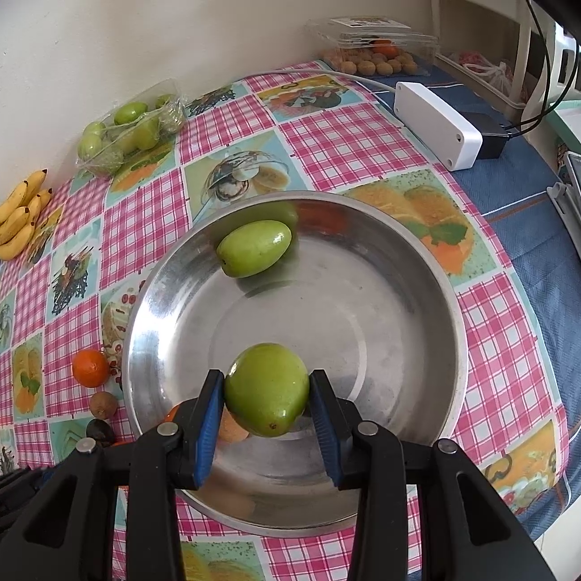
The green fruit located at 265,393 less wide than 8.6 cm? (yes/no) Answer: yes
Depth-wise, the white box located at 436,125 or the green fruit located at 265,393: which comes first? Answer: the green fruit
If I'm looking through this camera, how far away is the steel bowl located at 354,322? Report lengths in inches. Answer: 7.3 in
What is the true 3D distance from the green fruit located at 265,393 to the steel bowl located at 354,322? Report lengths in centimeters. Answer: 10.9 cm
